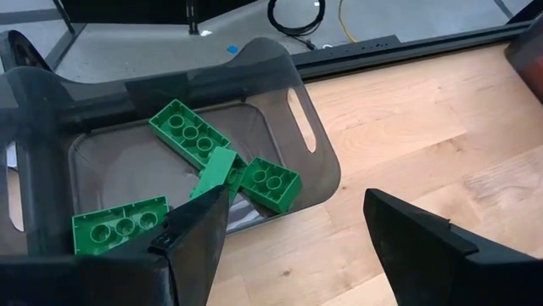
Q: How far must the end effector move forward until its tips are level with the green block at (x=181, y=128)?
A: ~13.5 cm.
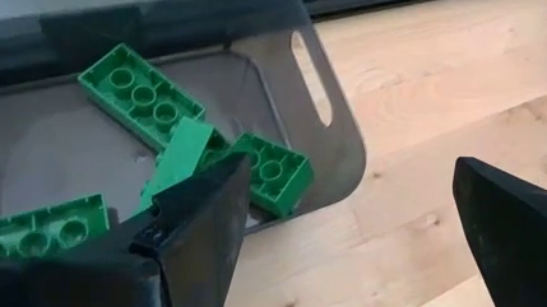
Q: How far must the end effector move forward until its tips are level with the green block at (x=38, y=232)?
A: ~7.1 cm.
